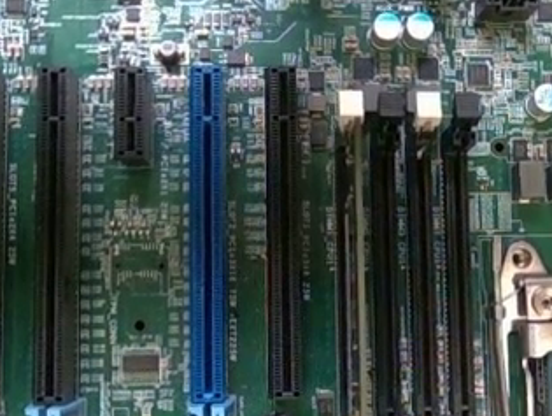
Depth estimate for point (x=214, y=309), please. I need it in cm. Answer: Roughly 18.2cm from the viewpoint.
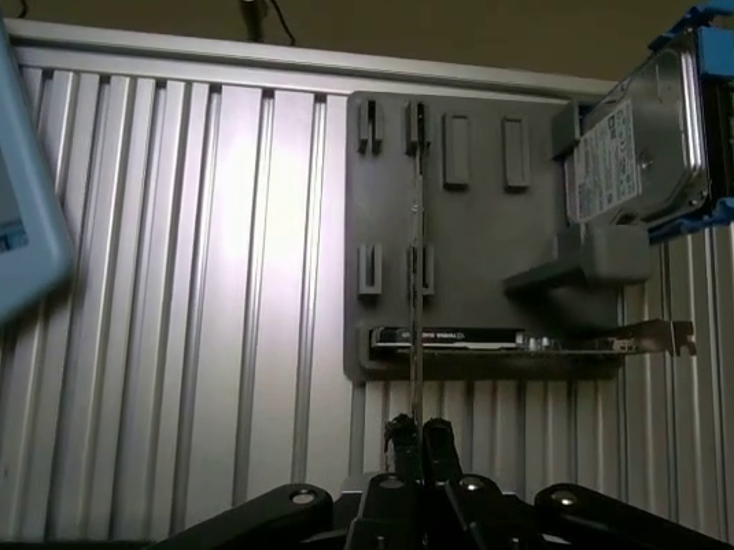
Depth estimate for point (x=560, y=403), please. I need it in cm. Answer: Roughly 39.4cm from the viewpoint.
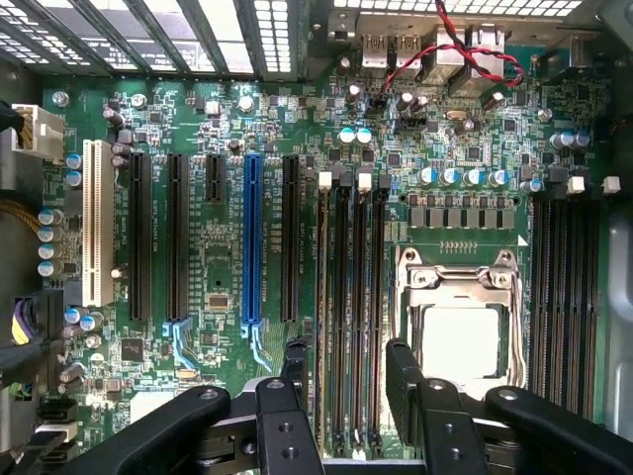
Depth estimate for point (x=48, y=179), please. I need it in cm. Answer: Roughly 21.1cm from the viewpoint.
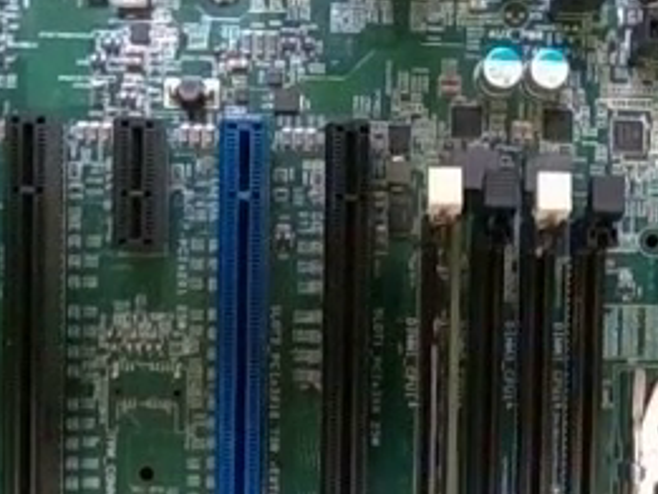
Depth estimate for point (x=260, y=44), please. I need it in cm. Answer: Roughly 20.7cm from the viewpoint.
